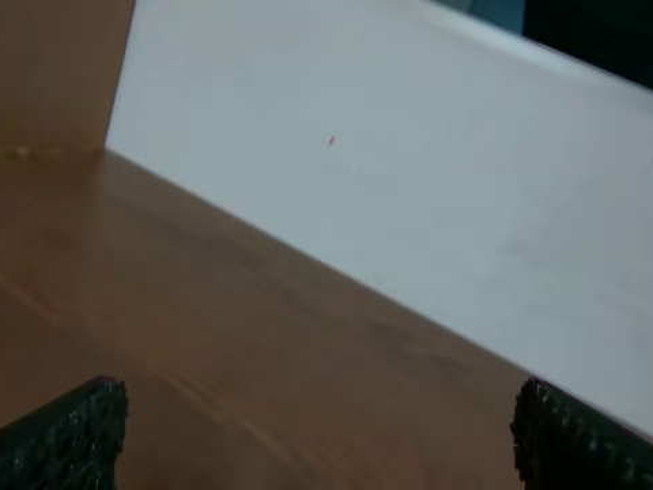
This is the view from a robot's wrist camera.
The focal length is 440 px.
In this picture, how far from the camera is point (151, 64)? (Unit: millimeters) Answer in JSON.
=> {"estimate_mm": 662}
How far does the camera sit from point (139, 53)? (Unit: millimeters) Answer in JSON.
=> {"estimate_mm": 664}
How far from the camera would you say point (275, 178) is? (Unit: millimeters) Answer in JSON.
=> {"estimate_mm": 652}
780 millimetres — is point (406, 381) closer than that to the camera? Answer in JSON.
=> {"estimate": true}
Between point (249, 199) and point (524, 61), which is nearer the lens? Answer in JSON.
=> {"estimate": "point (524, 61)"}
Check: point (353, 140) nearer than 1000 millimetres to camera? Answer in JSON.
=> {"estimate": true}
